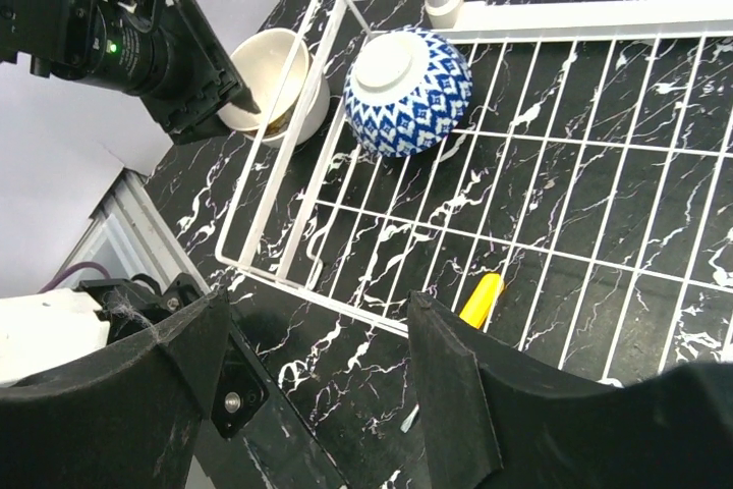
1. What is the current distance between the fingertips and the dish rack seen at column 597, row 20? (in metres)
Looks like 0.353 m.
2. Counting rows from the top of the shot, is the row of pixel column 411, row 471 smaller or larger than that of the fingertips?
The row number is larger for pixel column 411, row 471.
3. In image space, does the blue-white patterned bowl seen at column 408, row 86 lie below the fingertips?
No.
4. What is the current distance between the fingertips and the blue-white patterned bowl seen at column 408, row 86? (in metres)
Looks like 0.249 m.
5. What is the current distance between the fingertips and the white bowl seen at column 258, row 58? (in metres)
Looks like 0.402 m.
